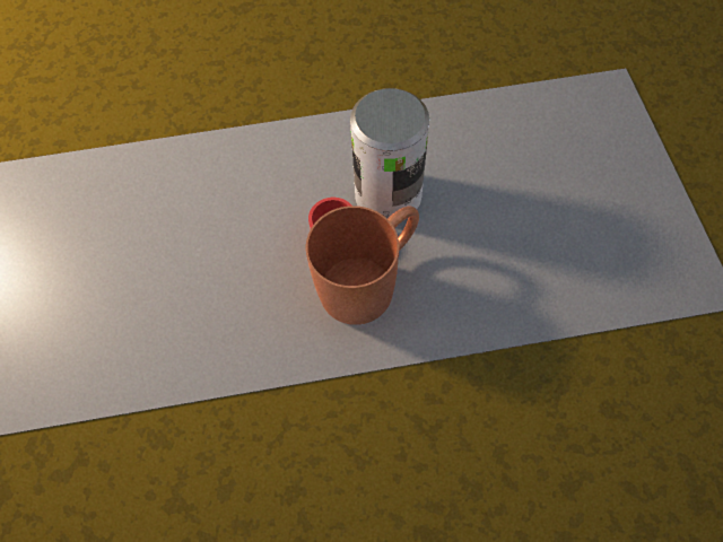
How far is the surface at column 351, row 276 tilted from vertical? About 90 deg
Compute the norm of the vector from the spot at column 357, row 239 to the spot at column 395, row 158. About 0.09 m
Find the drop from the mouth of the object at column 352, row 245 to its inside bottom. About 0.08 m
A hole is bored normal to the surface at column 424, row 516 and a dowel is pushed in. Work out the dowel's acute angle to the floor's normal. About 0 deg
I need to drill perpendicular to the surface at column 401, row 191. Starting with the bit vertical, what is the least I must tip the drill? About 90 deg
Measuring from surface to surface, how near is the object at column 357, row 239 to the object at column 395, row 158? About 0.02 m
